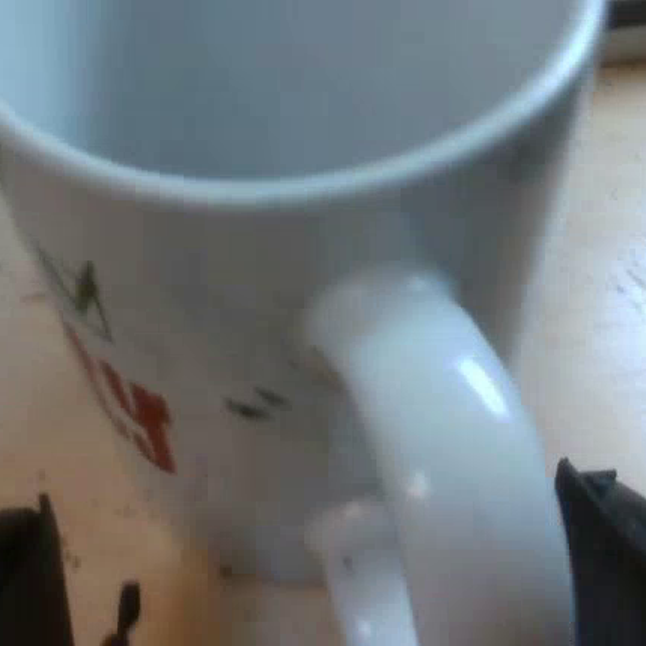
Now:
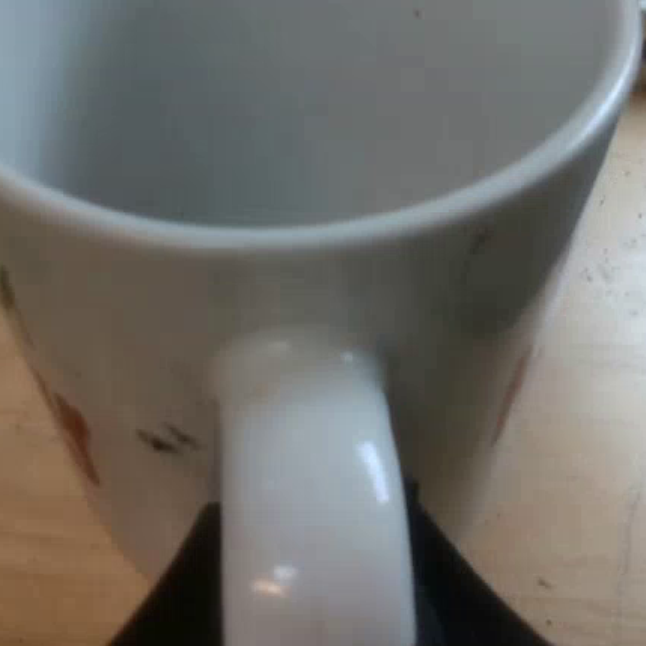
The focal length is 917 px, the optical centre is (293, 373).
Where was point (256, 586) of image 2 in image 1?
moved
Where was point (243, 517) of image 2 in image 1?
moved
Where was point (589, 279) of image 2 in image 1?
[620, 289]
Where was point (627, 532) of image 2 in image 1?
out of view
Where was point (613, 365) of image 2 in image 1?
out of view
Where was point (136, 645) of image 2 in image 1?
on the gripper
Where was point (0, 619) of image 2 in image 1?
out of view
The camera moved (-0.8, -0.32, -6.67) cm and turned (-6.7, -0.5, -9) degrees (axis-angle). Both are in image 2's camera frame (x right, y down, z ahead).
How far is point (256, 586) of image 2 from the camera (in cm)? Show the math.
In image 1: it moved, so can't triangulate
Depth by eye ≈ 8.1 cm
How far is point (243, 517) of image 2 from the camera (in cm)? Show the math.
In image 1: it moved, so can't triangulate
Depth by eye ≈ 8.5 cm
